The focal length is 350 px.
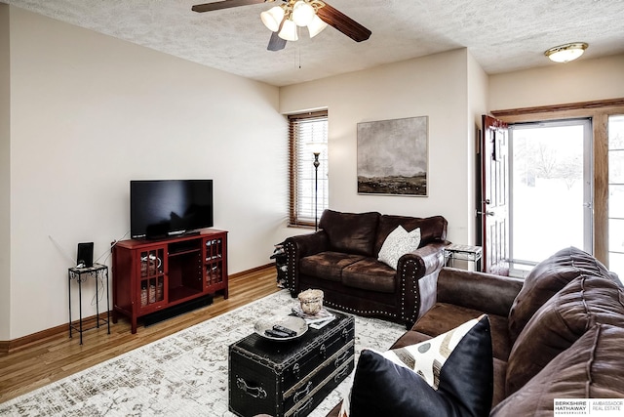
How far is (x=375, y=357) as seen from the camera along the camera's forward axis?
80 cm

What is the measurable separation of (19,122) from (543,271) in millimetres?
4043

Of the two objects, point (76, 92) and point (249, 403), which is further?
point (76, 92)

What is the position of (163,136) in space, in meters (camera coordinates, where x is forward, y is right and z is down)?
(4.04, -1.70, -0.83)

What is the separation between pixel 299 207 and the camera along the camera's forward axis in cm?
573

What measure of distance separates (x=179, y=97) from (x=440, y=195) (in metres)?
3.29

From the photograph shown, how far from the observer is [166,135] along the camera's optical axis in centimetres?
406

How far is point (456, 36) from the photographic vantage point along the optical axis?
3.54 metres

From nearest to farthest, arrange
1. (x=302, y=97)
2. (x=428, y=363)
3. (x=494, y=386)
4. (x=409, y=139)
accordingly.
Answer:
1. (x=428, y=363)
2. (x=494, y=386)
3. (x=409, y=139)
4. (x=302, y=97)

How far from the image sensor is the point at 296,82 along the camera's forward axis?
5.31m

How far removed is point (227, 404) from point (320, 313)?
2.60 ft

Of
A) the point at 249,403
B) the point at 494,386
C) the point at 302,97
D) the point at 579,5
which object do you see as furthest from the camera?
the point at 302,97

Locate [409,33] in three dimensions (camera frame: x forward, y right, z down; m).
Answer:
(3.48, 0.96, -1.73)

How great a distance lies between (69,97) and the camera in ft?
10.7

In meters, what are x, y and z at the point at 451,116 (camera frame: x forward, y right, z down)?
(4.01, 1.60, -1.04)

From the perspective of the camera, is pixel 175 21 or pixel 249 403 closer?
pixel 249 403

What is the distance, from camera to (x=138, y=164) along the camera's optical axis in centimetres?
382

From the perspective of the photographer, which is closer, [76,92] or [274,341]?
[274,341]

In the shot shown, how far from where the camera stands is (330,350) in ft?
7.27

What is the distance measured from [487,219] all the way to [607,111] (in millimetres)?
1878

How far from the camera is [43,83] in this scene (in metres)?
3.11

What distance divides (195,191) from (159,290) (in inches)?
45.4

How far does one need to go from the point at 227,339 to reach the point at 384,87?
347 centimetres
